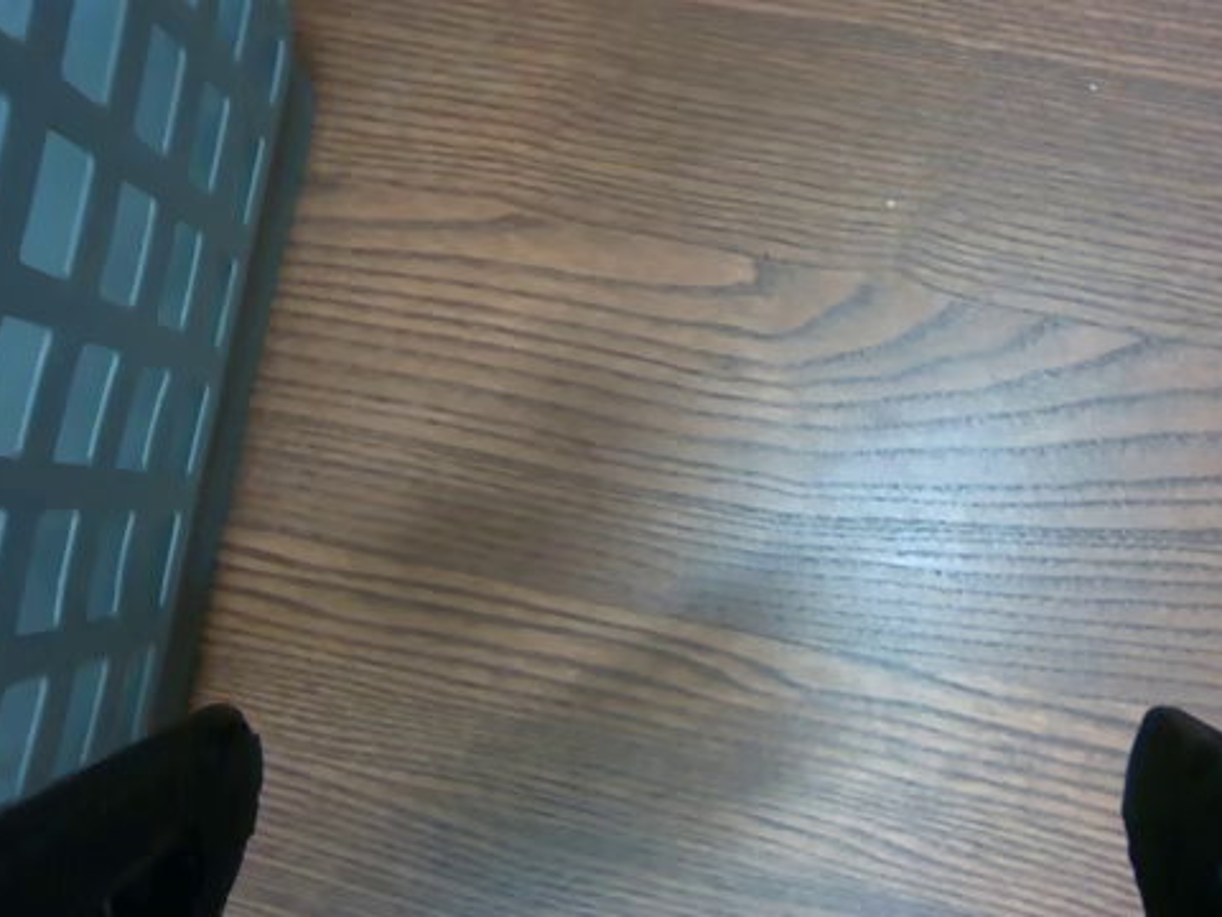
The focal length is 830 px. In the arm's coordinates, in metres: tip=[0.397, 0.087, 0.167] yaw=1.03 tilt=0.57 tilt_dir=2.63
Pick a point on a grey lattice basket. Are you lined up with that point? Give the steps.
Grey lattice basket: pixel (85, 128)
Going straight down, the gripper lands at: (686, 628)
Offset right in the image ≈ -0.119 m
Offset up in the image ≈ 0.106 m
Image right, in the arm's axes = (cos(yaw), sin(yaw)) = (cos(1.03), sin(1.03)) = (0.515, 0.857)
Image up, in the arm's axes = (-sin(yaw), cos(yaw)) = (-0.857, 0.515)
Move = offset right × image right + offset up × image up = -0.119 × (0.515, 0.857) + 0.106 × (-0.857, 0.515) = (-0.152, -0.047) m
New position = tip + move = (0.397, 0.087) + (-0.152, -0.047) = (0.245, 0.040) m
Distance to move = √((-0.152)² + (-0.047)²) = 0.159 m
Lined up (within 0.02 m)? 0.159 ≥ 0.02, so no
